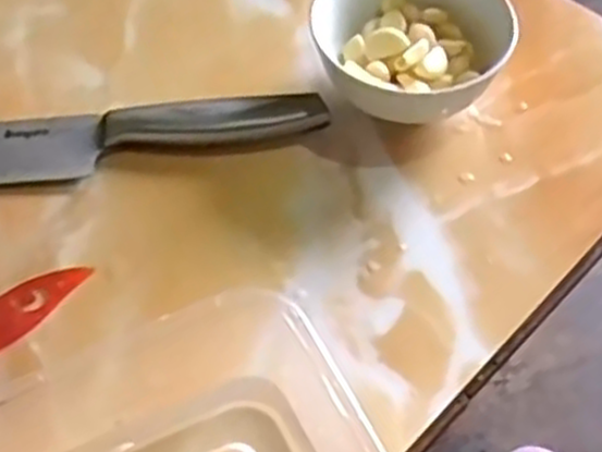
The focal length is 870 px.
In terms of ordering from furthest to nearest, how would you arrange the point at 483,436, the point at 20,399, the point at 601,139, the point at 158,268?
the point at 483,436
the point at 601,139
the point at 158,268
the point at 20,399

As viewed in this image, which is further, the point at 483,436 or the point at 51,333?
the point at 483,436

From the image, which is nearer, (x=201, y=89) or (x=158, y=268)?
(x=158, y=268)

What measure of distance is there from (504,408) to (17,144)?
50.8 centimetres

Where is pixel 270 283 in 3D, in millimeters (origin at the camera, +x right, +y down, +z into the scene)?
(-15, 29, 443)

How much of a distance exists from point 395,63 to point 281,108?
0.07 m

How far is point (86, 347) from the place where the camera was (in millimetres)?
425

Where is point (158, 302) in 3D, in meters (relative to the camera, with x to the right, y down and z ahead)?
(-0.071, 0.038, 0.439)

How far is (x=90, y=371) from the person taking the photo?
1.369 feet

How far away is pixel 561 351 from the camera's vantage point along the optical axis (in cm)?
83.5

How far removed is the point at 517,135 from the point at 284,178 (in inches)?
5.40

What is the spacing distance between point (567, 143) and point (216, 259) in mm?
211

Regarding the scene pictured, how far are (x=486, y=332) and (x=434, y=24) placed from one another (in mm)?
187

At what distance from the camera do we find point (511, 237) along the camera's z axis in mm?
453

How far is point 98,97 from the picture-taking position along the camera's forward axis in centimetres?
51.4

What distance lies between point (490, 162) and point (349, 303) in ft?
0.40

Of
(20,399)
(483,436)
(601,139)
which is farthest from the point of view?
(483,436)

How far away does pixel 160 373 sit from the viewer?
1.361 feet

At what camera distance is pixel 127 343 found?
1.398 feet

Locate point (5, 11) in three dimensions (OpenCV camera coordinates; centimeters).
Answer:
(-18.2, -13.3, 55.6)

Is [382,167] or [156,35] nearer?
[382,167]

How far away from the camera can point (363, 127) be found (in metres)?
0.50

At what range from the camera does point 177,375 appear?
1.357ft
